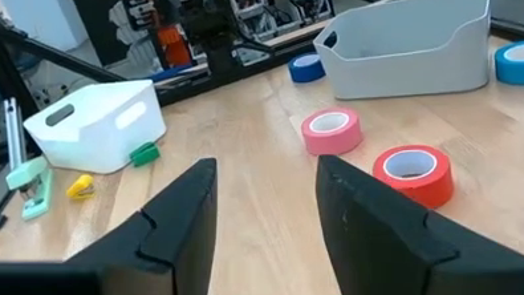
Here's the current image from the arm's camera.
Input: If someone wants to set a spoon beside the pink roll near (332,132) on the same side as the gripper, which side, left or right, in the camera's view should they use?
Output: left
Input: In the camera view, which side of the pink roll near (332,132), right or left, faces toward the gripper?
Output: left
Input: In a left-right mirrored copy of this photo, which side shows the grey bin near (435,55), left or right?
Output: left
